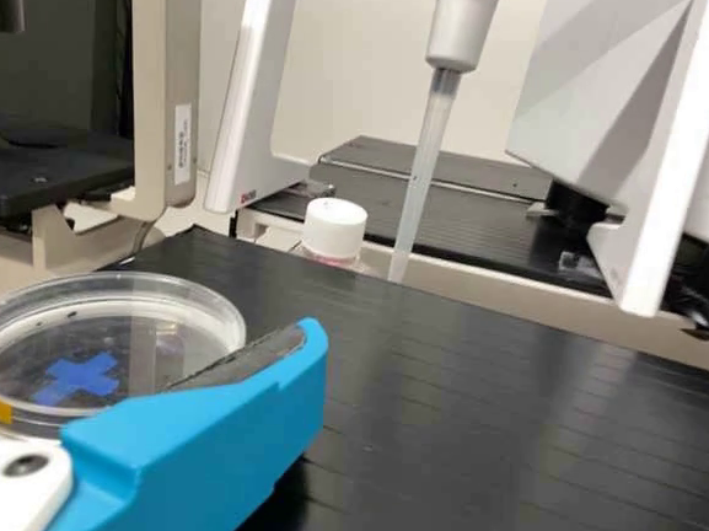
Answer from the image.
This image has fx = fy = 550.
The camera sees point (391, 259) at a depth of 40.1 cm.
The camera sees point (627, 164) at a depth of 42.8 cm.
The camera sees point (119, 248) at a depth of 40.9 cm.
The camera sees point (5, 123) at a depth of 44.1 cm.
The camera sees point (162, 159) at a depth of 34.8 cm.
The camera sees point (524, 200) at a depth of 62.3 cm.
